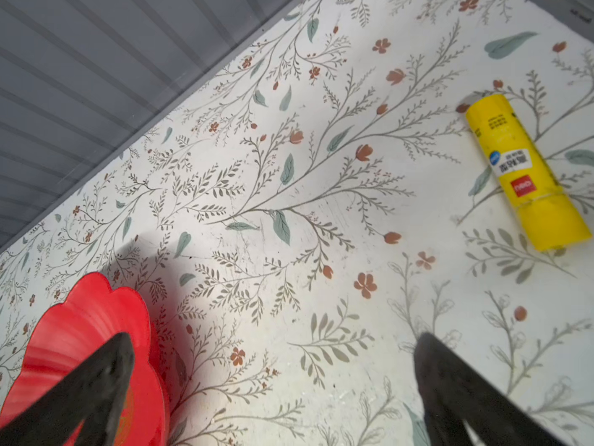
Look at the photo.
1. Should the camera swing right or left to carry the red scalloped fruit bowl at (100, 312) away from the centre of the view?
Right
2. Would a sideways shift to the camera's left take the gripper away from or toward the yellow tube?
Away from
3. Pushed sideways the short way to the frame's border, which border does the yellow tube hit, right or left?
Right
